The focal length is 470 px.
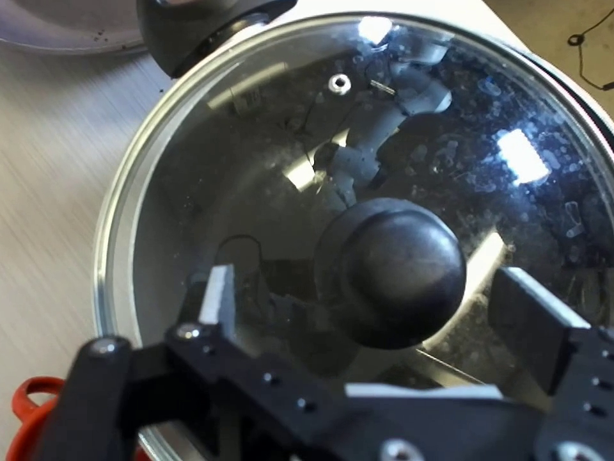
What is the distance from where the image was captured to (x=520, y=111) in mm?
214

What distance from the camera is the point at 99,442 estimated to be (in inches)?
3.10

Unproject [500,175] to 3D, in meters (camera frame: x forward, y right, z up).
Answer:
(0.209, 0.083, 0.024)

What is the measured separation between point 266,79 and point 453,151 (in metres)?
0.089

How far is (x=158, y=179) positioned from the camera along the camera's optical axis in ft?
0.708

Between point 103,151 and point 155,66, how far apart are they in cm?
7.1

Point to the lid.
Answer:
[245, 193]

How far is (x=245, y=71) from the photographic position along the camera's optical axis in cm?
21.7

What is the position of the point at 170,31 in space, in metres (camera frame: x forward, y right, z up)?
(0.232, -0.069, 0.101)

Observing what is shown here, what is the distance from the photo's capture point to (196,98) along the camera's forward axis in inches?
8.48

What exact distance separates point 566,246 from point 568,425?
147mm

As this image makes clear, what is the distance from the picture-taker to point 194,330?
11.3 cm

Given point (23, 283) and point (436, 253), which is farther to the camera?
point (23, 283)

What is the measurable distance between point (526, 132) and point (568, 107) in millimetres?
21

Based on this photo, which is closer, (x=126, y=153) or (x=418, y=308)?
(x=418, y=308)

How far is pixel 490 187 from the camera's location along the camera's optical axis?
207 millimetres

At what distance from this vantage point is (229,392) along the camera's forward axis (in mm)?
92

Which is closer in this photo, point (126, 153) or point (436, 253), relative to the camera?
point (436, 253)

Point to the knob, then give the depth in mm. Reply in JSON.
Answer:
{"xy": [405, 276], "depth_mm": 162}
